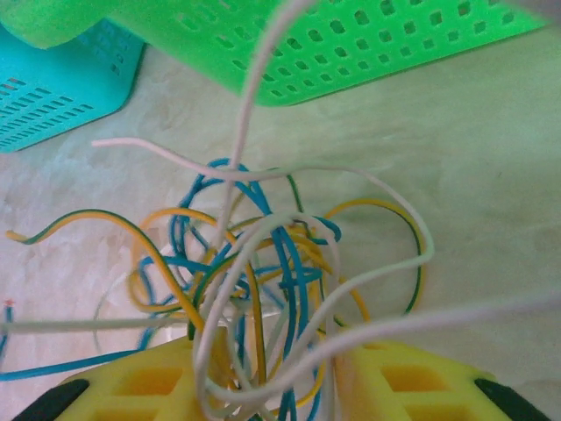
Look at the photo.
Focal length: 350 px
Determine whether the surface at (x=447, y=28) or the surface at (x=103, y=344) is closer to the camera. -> It looks like the surface at (x=447, y=28) is nearer.
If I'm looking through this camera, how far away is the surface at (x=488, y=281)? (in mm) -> Looks like 98 millimeters.
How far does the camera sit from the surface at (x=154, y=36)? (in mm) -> The depth is 104 millimeters.
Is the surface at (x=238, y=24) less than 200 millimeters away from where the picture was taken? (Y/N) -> Y.
